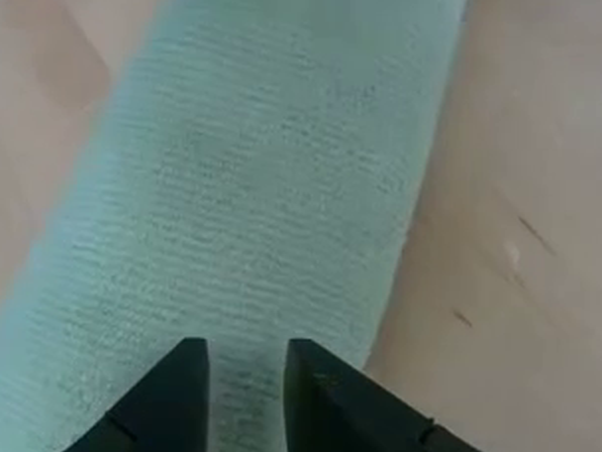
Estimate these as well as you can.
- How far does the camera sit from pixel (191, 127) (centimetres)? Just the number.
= 13.4
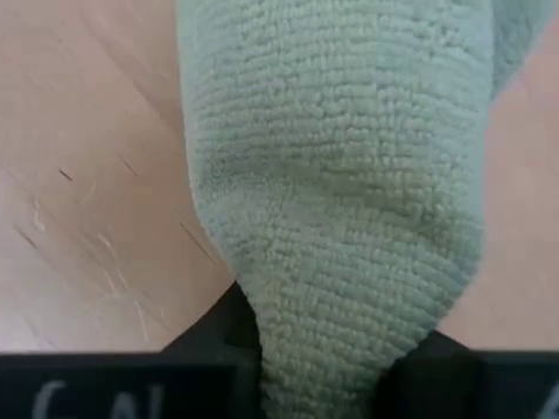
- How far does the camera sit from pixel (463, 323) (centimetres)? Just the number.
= 13.2
